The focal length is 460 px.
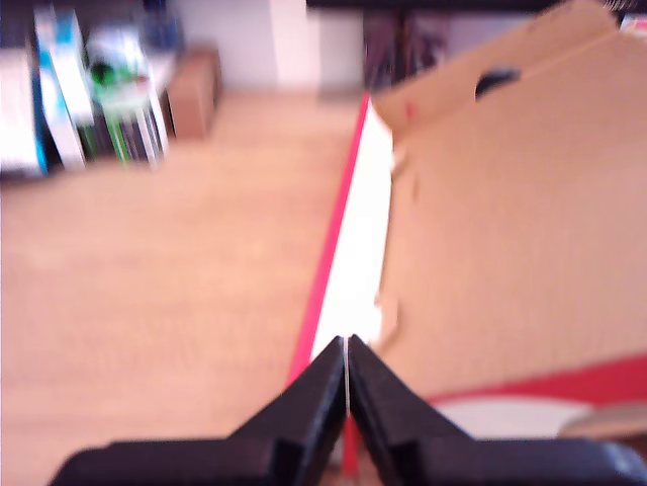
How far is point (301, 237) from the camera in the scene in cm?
33.1

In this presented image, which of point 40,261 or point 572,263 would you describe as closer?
point 572,263

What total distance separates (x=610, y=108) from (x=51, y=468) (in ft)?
1.150

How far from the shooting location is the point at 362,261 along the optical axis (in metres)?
0.264

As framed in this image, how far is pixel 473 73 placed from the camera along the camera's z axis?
41.1 cm

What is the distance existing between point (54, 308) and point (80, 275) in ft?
0.096

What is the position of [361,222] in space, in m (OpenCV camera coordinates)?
(0.017, -0.019, 0.286)

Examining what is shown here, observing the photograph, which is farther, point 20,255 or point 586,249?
point 20,255

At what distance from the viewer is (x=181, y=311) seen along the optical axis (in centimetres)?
27.3

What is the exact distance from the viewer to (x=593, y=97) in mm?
297

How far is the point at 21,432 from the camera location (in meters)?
0.212

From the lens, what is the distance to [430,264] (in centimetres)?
25.8

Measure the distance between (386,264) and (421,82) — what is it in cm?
22.5

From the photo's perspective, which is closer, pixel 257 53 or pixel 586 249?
pixel 586 249

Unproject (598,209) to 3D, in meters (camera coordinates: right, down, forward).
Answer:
(0.126, -0.021, 0.219)

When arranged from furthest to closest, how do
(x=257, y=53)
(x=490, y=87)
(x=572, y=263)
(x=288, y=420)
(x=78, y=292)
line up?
1. (x=257, y=53)
2. (x=490, y=87)
3. (x=78, y=292)
4. (x=572, y=263)
5. (x=288, y=420)

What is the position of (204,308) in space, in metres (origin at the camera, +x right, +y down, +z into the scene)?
(-0.079, 0.034, 0.276)

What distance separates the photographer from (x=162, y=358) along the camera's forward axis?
246 mm

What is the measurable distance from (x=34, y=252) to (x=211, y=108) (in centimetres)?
23.7

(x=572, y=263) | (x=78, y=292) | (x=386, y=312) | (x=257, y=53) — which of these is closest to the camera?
(x=572, y=263)

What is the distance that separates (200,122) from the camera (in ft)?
1.446

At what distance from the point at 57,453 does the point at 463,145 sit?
1.033ft

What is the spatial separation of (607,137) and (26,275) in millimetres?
362
